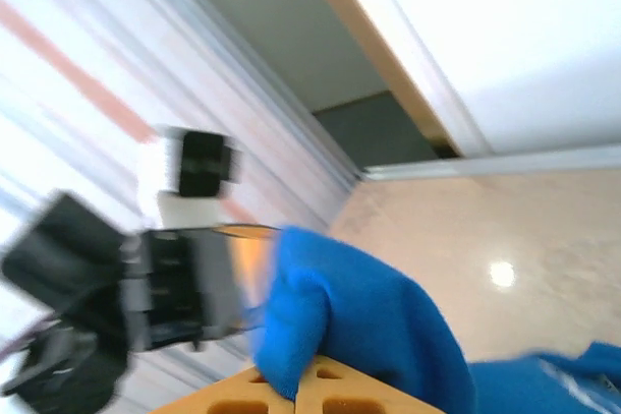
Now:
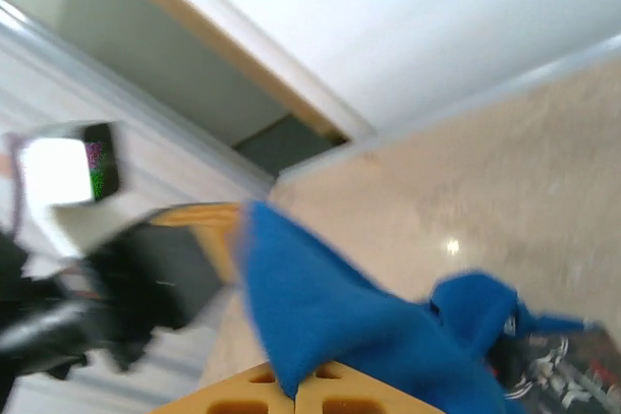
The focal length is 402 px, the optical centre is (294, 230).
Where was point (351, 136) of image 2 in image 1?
[463, 152]
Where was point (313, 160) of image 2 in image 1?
[412, 165]
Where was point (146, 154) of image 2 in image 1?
[241, 118]
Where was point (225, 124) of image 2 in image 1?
[298, 91]
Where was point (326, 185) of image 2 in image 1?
[425, 198]
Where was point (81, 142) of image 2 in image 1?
moved
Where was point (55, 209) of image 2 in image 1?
moved
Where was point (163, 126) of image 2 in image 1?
[264, 93]
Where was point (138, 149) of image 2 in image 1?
[235, 111]
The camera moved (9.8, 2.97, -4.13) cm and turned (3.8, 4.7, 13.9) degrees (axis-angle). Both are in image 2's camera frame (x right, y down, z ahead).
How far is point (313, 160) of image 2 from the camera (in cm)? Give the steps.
Match in image 1: (412, 165)
Lens distortion: small
Without the rotation = (412, 165) rotated by (-3.8, -4.7, -13.9) degrees = (361, 171)
Shift in x = 361 - 313 = 48 px
Pixels from centre = 361 - 294 = 67 px
Depth = (focal length * move right - pixels from centre * move ahead) / shift = (402 * 9.8 - 67 * (-4.13)) / 48 = (3939.6 - (-276.71)) / 48 = 4216.31 / 48 = 87.8 cm
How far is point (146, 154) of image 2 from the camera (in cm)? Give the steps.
Match in image 1: (241, 118)
Lens distortion: small
Without the rotation = (241, 118) rotated by (-3.8, -4.7, -13.9) degrees = (186, 164)
Shift in x = 186 - 146 = 40 px
Pixels from centre = 186 - 294 = -108 px
Depth = (focal length * move right - pixels from centre * move ahead) / shift = (402 * 9.8 - (-108) * (-4.13)) / 40 = (3939.6 - 446.04) / 40 = 3493.56 / 40 = 87.3 cm
